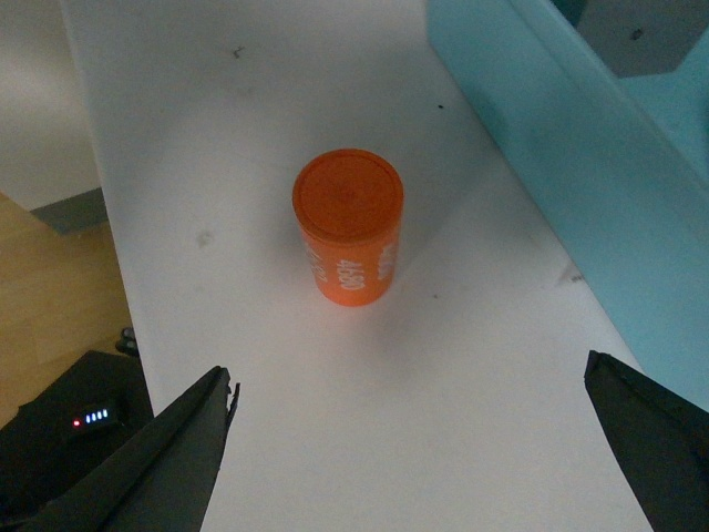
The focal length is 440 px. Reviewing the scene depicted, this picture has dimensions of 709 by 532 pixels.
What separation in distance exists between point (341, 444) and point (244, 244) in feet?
0.408

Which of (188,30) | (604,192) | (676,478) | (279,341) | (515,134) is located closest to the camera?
(676,478)

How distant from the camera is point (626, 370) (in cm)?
9.0

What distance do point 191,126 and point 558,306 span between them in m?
0.258

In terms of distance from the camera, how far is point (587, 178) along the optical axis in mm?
209

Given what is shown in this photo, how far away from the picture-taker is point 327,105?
0.985 ft

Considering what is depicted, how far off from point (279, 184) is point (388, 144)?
0.249 ft

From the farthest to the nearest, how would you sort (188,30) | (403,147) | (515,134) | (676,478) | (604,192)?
1. (188,30)
2. (403,147)
3. (515,134)
4. (604,192)
5. (676,478)

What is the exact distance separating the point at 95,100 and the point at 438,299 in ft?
0.896

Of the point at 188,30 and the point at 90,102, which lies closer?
the point at 90,102

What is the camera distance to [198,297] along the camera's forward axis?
0.247 metres

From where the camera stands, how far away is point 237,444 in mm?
216

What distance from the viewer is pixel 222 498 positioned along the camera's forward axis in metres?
0.207

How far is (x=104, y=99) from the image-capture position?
1.009ft

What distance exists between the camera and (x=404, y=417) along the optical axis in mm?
222

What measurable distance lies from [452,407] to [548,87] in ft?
0.539

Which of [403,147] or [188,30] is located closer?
[403,147]

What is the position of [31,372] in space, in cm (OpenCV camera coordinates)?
(-71.7, 22.5, 96.8)

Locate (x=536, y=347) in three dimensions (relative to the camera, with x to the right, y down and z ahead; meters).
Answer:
(0.098, 0.041, 0.237)

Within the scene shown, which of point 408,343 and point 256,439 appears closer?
point 256,439

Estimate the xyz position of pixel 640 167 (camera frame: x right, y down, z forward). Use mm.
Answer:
(114, -41, 175)

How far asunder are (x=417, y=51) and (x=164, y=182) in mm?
201

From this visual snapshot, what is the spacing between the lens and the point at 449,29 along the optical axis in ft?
0.931
